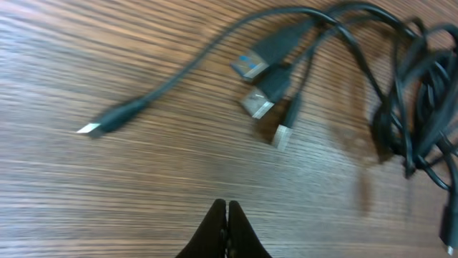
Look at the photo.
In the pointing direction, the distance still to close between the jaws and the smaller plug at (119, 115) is 0.021 m.
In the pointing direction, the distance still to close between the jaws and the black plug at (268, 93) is 0.047 m.
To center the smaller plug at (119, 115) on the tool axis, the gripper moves 0.046 m left and 0.034 m up.
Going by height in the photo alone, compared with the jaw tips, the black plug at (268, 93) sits higher.
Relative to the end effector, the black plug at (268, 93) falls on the right.
